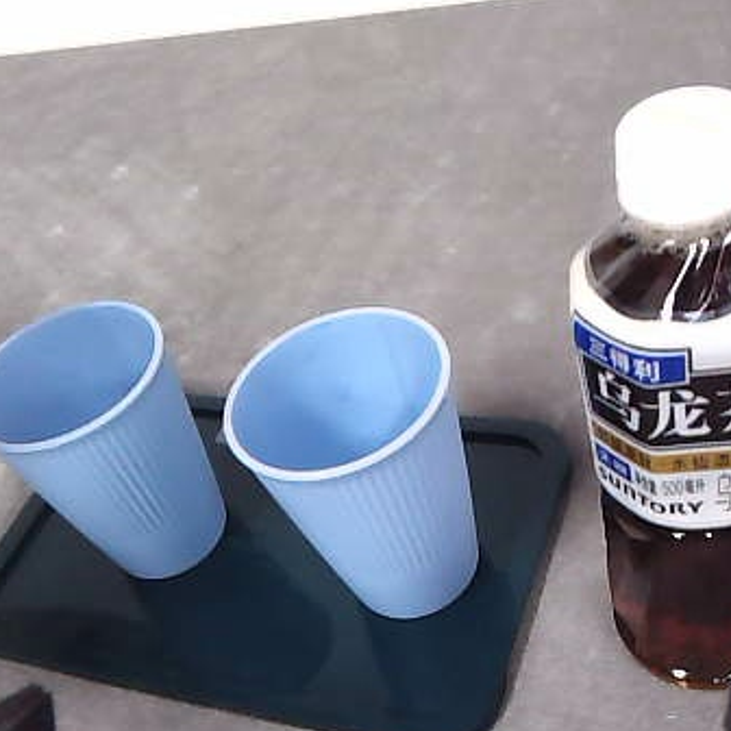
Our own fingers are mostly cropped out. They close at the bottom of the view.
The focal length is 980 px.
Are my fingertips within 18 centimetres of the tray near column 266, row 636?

No

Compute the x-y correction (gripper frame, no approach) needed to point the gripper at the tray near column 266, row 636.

Left by 5.2 centimetres, down by 14.0 centimetres

